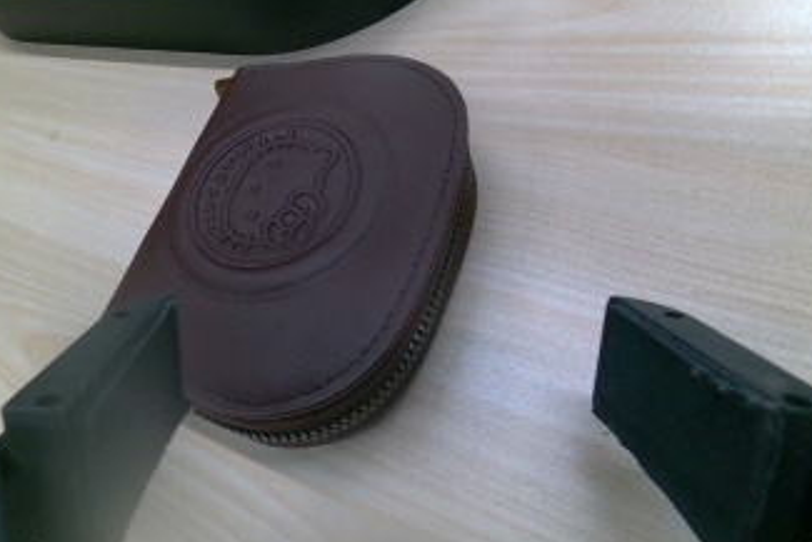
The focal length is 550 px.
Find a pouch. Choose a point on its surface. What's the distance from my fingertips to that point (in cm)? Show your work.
Where the fingertips would meet: pixel (381, 320), depth ≈ 11.2 cm
Pouch: pixel (306, 246), depth ≈ 13.2 cm
Ahead = object depth - fingertip depth = 13.2 - 11.2 = 2.0 cm
Right of the fingertips ≈ -1.7 cm
Down from the fingertips ≈ -1.7 cm
Total distance = sqrt(ahead^2 + right^2 + down^2) = sqrt(2.0^2 + (-1.7)^2 + (-1.7)^2) = 3.1 cm
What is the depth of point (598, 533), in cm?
11.1
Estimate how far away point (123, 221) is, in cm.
19.6
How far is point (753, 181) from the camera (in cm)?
13.2
